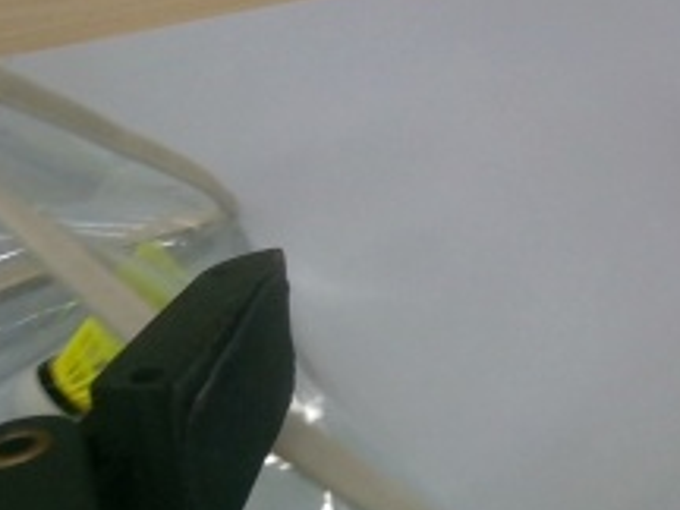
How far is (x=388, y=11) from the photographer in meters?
0.448

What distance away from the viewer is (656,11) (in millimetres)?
502

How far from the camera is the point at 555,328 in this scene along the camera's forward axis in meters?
0.357

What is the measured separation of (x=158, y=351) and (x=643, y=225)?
1.272ft

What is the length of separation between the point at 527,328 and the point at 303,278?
0.395 feet

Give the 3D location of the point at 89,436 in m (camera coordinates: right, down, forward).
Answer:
(-0.023, 0.017, 0.069)

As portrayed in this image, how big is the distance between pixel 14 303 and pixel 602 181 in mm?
325

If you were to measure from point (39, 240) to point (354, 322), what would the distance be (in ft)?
0.712

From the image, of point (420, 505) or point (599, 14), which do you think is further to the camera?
point (599, 14)

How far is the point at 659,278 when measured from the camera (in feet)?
1.257

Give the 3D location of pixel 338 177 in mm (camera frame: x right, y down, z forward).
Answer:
(0, -42, 381)

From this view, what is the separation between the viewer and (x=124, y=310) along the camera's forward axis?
114 millimetres

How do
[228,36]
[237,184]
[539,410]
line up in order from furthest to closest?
[228,36] → [237,184] → [539,410]

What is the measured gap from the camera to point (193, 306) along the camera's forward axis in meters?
0.083

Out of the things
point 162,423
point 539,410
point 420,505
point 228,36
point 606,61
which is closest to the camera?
point 162,423

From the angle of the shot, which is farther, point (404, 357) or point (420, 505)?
point (404, 357)

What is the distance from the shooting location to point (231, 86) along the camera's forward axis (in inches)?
15.67

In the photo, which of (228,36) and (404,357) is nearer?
(404,357)

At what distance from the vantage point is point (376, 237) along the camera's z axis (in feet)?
1.203

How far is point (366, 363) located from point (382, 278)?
1.87 inches

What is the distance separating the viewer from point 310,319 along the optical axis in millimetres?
340

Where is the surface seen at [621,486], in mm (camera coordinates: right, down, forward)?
(139, 115, 320)

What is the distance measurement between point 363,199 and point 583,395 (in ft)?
0.516
